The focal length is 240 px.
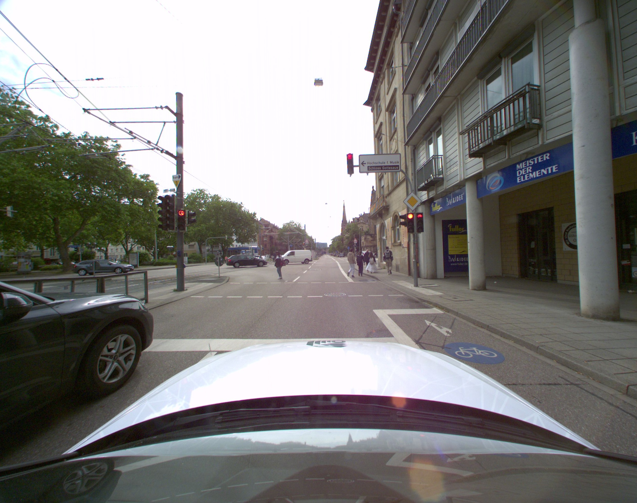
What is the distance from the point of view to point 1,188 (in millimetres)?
22095

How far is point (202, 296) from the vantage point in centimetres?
851

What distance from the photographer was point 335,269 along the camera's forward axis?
22084mm

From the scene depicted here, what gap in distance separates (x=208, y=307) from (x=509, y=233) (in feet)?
44.0

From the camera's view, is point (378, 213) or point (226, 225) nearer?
point (378, 213)

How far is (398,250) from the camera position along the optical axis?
1566 centimetres

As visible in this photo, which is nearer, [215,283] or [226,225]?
[215,283]

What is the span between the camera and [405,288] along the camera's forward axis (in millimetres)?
9610

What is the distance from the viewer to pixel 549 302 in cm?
596

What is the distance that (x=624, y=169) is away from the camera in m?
7.03

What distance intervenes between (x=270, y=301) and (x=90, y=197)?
33.4m

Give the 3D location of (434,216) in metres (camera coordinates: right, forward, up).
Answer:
(5.65, 12.13, 1.71)

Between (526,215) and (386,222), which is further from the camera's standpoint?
(386,222)

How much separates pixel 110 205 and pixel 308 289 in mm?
32932

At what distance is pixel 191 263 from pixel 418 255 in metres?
52.9

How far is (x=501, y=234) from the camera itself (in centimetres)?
1206

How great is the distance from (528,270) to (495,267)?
1.31 m

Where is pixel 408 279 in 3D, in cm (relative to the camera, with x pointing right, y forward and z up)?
(440, 1221, -150)

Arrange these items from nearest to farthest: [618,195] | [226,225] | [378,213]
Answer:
[618,195] < [378,213] < [226,225]

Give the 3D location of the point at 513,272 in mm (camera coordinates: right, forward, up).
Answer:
(9099, 11407, -1063)

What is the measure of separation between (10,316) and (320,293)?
7.36m

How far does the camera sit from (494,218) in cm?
1214

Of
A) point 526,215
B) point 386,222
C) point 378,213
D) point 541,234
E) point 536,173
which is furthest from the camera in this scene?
point 378,213
